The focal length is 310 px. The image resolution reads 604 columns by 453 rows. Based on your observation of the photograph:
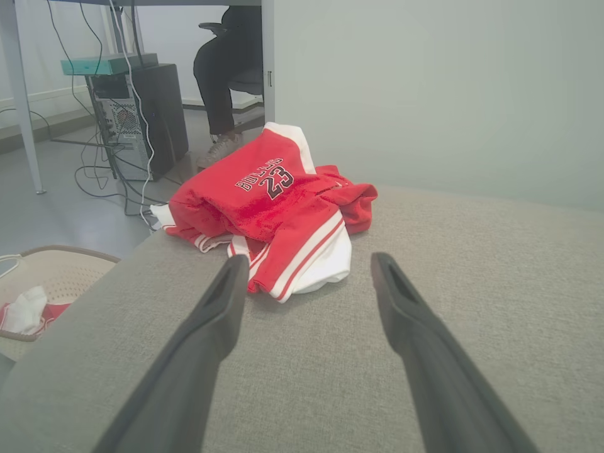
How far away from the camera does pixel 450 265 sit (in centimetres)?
31.2

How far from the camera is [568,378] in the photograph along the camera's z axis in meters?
0.207

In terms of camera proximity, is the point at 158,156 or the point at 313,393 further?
the point at 158,156

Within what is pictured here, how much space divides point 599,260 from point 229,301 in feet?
1.389

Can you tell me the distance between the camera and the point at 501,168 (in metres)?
0.753

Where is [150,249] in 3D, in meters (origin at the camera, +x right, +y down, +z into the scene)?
(-0.178, 0.027, 0.368)

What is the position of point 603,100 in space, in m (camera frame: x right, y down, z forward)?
(0.654, -0.276, 0.627)

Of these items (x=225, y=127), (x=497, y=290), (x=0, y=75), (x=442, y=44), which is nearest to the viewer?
(x=497, y=290)

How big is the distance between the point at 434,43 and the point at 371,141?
0.253 metres

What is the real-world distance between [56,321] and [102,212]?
1154 mm

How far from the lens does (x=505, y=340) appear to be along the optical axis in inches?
9.28

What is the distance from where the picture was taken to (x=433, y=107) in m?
0.731

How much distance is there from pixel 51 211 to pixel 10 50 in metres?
0.598

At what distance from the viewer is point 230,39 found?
1618 mm

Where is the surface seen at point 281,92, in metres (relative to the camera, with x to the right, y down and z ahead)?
(-0.052, -0.347, 0.821)

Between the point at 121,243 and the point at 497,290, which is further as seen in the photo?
the point at 121,243

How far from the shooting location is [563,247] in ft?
1.125

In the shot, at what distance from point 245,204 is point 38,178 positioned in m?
1.546

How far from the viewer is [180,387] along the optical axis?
0.202 feet

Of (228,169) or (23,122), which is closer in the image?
(228,169)

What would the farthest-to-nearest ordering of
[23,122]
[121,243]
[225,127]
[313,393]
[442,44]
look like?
1. [225,127]
2. [23,122]
3. [121,243]
4. [442,44]
5. [313,393]

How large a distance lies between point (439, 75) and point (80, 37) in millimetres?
2866

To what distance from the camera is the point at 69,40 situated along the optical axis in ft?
7.733
